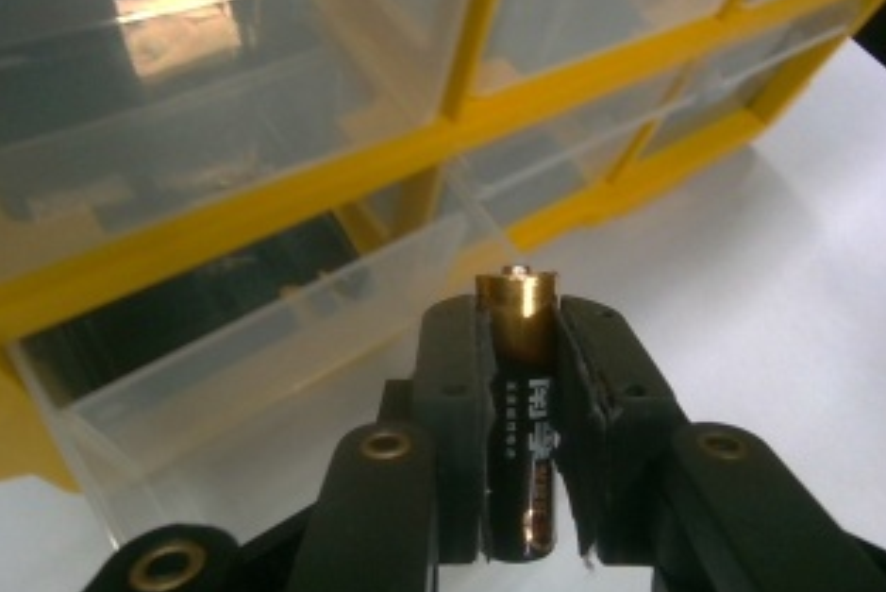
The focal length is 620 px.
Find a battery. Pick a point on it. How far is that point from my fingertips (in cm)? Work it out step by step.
Where the fingertips would meet: pixel (510, 352), depth ≈ 11.4 cm
Battery: pixel (513, 293), depth ≈ 9.2 cm
Ahead = object depth - fingertip depth = 9.2 - 11.4 = -2.2 cm
Right of the fingertips ≈ -0.1 cm
Down from the fingertips ≈ -1.0 cm
Total distance = sqrt(ahead^2 + right^2 + down^2) = sqrt((-2.2)^2 + (-0.1)^2 + (-1.0)^2) = 2.4 cm
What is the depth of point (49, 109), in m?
0.10
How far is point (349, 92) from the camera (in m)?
0.14
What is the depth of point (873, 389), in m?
0.31
